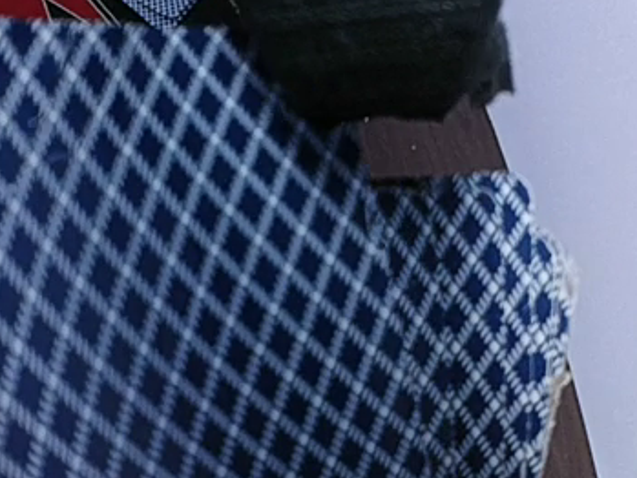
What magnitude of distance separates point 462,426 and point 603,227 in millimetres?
485

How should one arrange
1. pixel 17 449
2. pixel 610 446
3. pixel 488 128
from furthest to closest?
1. pixel 488 128
2. pixel 610 446
3. pixel 17 449

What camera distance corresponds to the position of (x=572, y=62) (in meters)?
0.503

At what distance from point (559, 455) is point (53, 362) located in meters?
0.492

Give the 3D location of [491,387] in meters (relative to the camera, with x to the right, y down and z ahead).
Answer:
(0.018, 0.015, 0.061)

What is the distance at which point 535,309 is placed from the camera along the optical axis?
6.1 centimetres

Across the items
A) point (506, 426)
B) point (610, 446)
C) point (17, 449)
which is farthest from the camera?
point (610, 446)

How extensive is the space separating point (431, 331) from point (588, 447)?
512 mm

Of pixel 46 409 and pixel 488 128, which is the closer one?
pixel 46 409

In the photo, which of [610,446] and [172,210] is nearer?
[172,210]

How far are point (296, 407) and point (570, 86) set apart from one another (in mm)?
526

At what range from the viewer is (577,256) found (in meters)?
0.506

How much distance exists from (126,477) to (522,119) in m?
0.552

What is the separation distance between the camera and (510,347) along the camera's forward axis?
0.061 m

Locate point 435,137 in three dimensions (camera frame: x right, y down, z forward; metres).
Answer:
(0.093, -0.081, 0.486)

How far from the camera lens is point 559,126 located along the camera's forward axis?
0.515m

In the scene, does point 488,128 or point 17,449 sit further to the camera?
point 488,128

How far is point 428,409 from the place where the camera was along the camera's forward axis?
0.060 m

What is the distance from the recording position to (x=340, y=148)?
0.055 m

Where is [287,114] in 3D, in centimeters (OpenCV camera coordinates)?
(-0.3, -1.1, 5.3)

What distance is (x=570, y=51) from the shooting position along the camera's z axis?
0.503 meters

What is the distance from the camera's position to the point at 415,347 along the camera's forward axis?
6.0 centimetres

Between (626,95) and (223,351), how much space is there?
1.686 ft
